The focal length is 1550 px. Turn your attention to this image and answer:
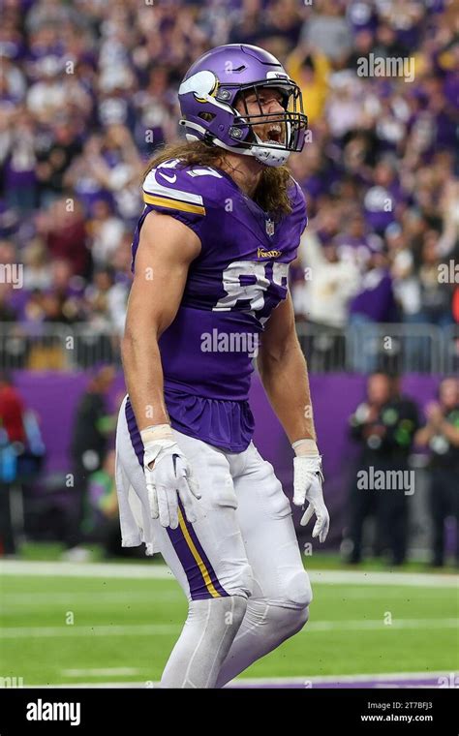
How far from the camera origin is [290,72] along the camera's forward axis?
1592cm

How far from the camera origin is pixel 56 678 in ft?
23.2

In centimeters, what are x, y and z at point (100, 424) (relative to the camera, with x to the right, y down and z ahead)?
(-115, 50, 1376)

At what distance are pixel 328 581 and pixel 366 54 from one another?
6.14 m

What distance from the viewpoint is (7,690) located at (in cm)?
495

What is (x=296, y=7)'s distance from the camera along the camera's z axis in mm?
16844

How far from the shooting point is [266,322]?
17.0 ft

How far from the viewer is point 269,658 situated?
316 inches

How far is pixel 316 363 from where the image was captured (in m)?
13.6

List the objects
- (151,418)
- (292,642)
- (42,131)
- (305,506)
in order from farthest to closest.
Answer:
1. (42,131)
2. (305,506)
3. (292,642)
4. (151,418)

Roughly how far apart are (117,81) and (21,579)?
6908 mm

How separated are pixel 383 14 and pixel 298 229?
37.2ft

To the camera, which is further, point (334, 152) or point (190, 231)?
point (334, 152)

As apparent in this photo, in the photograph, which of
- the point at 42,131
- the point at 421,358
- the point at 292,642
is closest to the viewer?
the point at 292,642

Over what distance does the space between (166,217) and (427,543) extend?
30.8 ft

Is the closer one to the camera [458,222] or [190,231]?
[190,231]

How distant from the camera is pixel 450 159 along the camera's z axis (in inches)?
575

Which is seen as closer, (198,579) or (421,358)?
(198,579)

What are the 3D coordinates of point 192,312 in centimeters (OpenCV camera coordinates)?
(-11, -17, 473)

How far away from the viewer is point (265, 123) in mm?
4832

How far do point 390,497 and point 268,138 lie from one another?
8540 millimetres

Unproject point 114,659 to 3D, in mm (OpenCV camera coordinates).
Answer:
(-577, 1468, 7773)

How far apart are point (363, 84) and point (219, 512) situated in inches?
449
